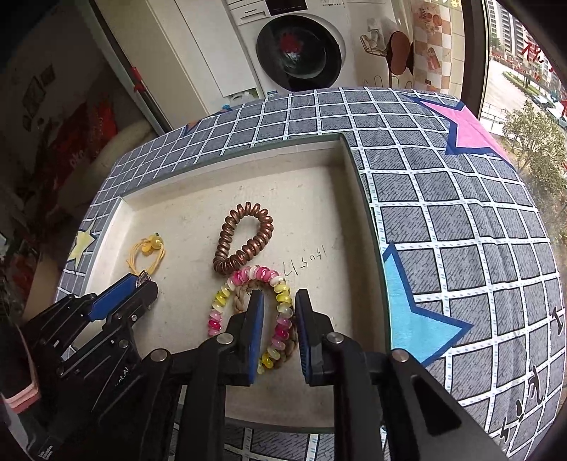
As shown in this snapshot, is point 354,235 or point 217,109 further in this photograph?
point 217,109

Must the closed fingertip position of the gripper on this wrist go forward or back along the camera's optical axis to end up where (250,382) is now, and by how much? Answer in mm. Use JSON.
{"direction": "back", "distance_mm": 64}

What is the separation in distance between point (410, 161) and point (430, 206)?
0.057 metres

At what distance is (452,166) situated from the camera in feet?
0.515

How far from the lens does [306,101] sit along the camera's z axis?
282 mm

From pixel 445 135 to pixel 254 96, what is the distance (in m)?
1.317

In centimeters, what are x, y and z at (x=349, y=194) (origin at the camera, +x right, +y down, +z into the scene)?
(5.9, -3.9, 16.9)

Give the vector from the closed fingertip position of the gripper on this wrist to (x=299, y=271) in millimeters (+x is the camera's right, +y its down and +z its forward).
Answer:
(14, -16, 20)

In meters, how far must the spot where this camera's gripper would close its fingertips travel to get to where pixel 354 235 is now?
0.071

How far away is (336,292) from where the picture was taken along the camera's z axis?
13.5 centimetres

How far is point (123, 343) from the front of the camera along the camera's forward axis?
0.313ft

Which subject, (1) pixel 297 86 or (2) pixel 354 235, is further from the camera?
(1) pixel 297 86

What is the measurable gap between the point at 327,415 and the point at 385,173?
0.196m

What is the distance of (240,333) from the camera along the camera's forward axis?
0.279 feet

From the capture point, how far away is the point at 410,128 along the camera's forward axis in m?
0.200

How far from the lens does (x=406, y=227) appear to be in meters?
0.145

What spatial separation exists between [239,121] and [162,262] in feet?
0.808

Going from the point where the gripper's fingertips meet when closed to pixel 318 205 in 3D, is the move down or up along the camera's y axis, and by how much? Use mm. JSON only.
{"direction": "up", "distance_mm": 66}

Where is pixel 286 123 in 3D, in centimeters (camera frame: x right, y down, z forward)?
(1.2, -15.9, 26.2)

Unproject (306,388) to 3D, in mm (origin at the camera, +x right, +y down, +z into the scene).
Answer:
(17, 88, 110)

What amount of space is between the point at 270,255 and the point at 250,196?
0.068 m

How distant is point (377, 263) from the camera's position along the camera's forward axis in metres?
0.110

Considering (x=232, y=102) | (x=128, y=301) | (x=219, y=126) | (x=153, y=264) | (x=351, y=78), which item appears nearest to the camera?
(x=128, y=301)

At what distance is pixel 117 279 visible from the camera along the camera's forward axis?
205 mm

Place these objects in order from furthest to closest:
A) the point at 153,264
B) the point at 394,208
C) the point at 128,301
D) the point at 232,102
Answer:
the point at 232,102 > the point at 153,264 > the point at 394,208 > the point at 128,301

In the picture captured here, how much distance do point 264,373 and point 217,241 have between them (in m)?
0.114

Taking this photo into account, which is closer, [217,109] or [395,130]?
[395,130]
